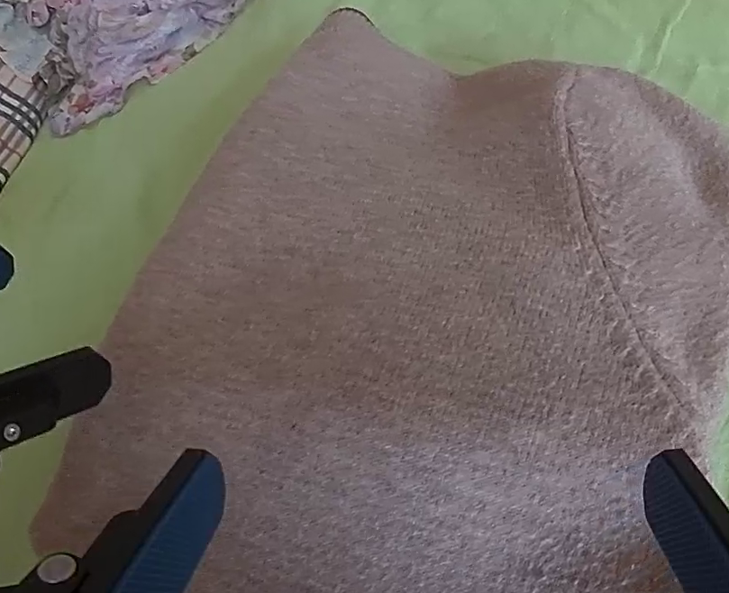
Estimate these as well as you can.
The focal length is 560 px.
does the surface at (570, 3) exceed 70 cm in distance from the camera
nope
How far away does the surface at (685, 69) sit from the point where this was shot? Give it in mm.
~276 mm
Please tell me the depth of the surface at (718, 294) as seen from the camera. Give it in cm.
~16 cm
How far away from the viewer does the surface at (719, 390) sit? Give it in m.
~0.15 m
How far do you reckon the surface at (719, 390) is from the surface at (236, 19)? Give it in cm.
~55 cm
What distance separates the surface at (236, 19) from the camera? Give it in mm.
~518 mm
